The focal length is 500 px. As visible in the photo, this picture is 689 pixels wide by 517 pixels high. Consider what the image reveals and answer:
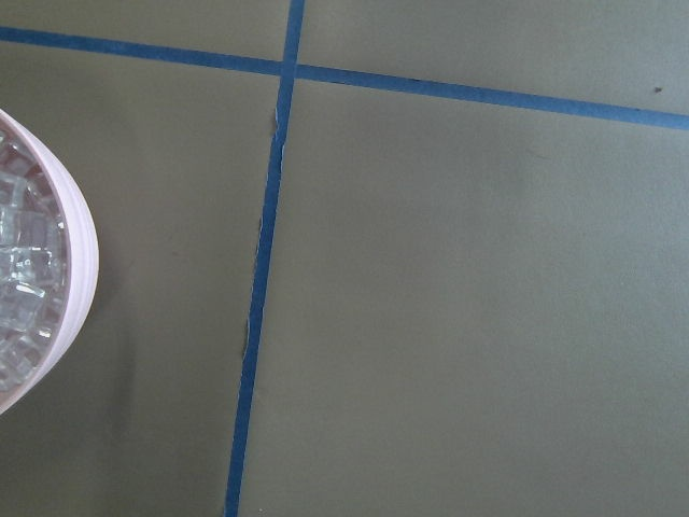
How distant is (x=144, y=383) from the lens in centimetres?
35.5

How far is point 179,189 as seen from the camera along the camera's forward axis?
352 mm

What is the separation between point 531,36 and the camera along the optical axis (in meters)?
0.351

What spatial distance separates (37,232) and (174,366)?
0.126 metres

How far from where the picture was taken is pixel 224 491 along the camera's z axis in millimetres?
357

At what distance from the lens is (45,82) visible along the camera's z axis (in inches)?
13.79

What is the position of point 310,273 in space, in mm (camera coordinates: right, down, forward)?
(-25, 12, 355)

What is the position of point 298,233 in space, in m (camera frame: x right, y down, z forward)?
(-0.034, -0.017, 0.354)

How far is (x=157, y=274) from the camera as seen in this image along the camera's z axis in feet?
1.160

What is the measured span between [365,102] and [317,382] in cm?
20.2

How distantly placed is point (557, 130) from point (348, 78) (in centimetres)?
15.3

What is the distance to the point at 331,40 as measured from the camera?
35.1cm

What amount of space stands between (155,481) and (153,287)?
0.460 ft

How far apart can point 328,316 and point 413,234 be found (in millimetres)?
84

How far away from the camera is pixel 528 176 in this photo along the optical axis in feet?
1.160

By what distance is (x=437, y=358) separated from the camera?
1.169ft

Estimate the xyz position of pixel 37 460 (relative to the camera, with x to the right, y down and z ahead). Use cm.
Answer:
(-22.2, 14.6, 35.6)

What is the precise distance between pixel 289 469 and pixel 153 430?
101 mm
